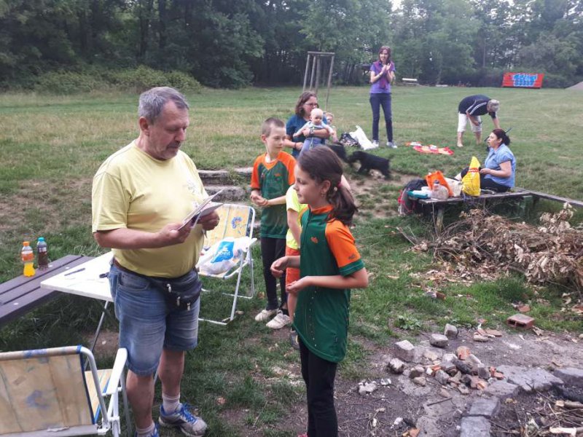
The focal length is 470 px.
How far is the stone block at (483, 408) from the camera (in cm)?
300.2
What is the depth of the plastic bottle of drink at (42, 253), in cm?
393.4
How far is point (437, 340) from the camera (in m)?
4.031
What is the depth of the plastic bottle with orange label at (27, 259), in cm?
371.1
